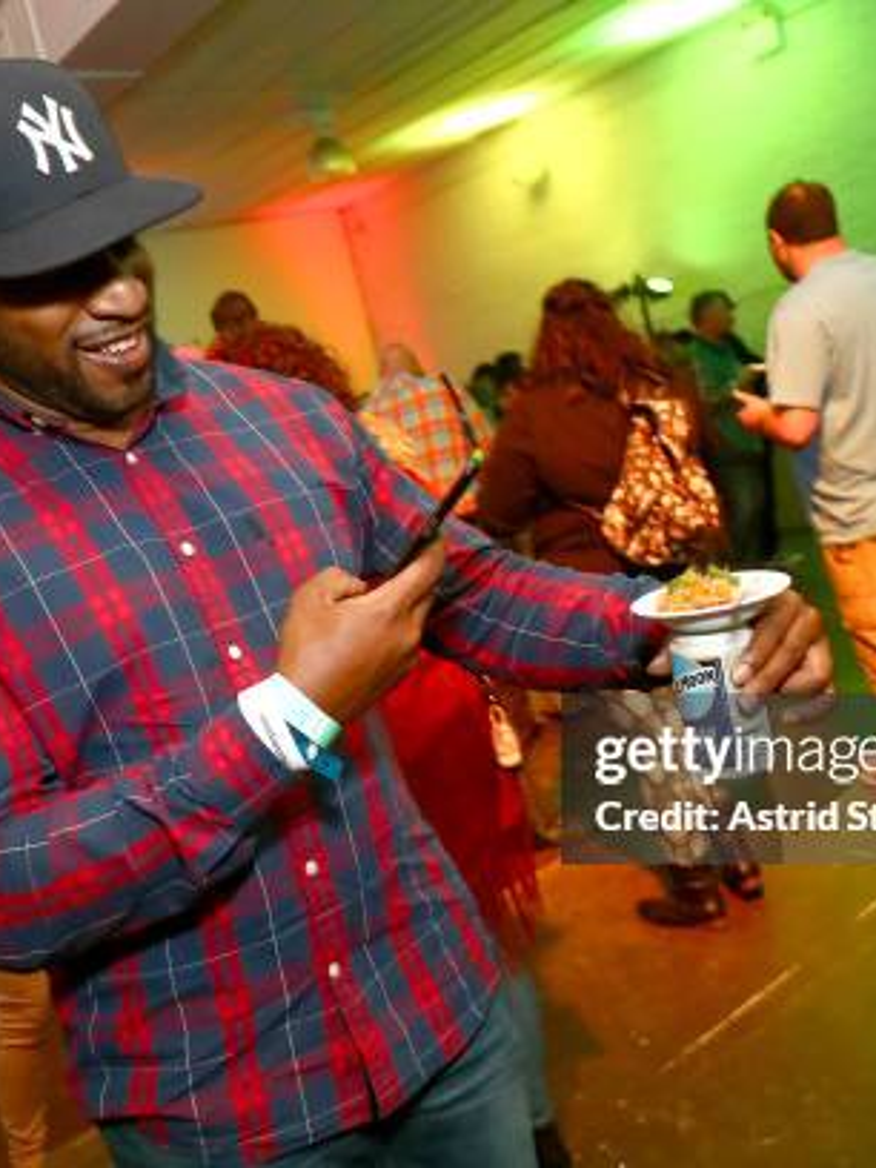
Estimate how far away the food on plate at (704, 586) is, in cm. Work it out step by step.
Opposite edges: (663, 592), (738, 586)
True size ≈ 8.3 cm
Apparent size = √((738 - 663)² + (592 - 586)²) = 75 px
Focal length ≈ 1140 px
Depth = focal length × true size / apparent size = 1140 × 8.3 / 75 = 126.2 cm
